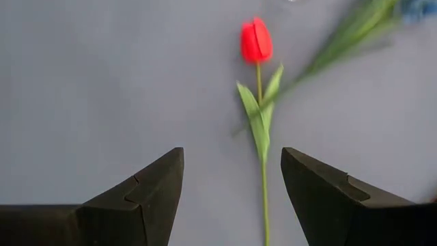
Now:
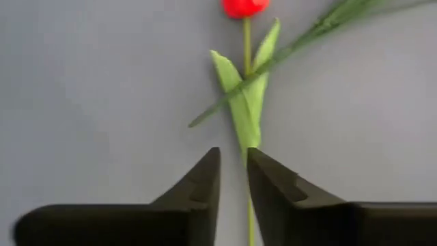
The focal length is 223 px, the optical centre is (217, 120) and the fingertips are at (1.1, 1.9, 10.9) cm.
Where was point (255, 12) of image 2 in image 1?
[263, 59]
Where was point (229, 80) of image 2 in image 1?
[249, 104]
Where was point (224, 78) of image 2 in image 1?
[246, 103]
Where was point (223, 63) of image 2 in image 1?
[245, 93]
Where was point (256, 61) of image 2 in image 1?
[267, 92]
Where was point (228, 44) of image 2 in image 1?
[247, 80]
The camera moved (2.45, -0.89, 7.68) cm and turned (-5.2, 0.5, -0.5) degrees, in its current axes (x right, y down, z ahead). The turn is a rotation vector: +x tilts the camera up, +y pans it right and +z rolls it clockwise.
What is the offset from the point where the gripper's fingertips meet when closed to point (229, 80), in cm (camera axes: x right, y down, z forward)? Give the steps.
Match in image 1: (249, 104)
Lens distortion: small
With the camera's turn undone = (249, 104) rotated by (5.2, -0.5, 0.5) degrees = (248, 84)
Parallax in x = 248 − 229 = 19 px
Pixels from centre = 248 − 217 = 31 px
Depth = (focal length × move right − pixels from centre × move ahead) ÷ parallax = (223 × 2.45 − 31 × 7.68) ÷ 19 = (546.35 − 238.08) ÷ 19 = 308.27 ÷ 19 = 16.2 cm
Right of the camera = (x − centre x) × depth ÷ focal length = (229 − 217) × 16.2 ÷ 223 = 0.9 cm
Down from the camera = (y − centre y) × depth ÷ focal length = (80 − 120) × 16.2 ÷ 223 = -2.9 cm
Offset = (right, down, depth) − fingertips = (0.9, -2.9, 16.2) − (1.1, 1.9, 10.9) = (-0.2, -4.8, 5.3) cm
Is that point where the fingertips would close? no
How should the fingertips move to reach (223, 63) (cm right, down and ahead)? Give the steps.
Match in image 1: (245, 93)
Lens distortion: small
With the camera's turn undone = (245, 93) rotated by (5.2, -0.5, 0.5) degrees = (244, 72)
Parallax in x = 244 − 223 = 21 px
Pixels from centre = 244 − 217 = 27 px
Depth = (focal length × move right − pixels from centre × move ahead) ÷ parallax = (223 × 2.45 − 27 × 7.68) ÷ 21 = (546.35 − 207.36) ÷ 21 = 338.99 ÷ 21 = 16.1 cm
Right of the camera = (x − centre x) × depth ÷ focal length = (223 − 217) × 16.1 ÷ 223 = 0.4 cm
Down from the camera = (y − centre y) × depth ÷ focal length = (63 − 120) × 16.1 ÷ 223 = -4.1 cm
Offset = (right, down, depth) − fingertips = (0.4, -4.1, 16.1) − (1.1, 1.9, 10.9) = (-0.7, -6.0, 5.2) cm
Is that point where the fingertips would close? no
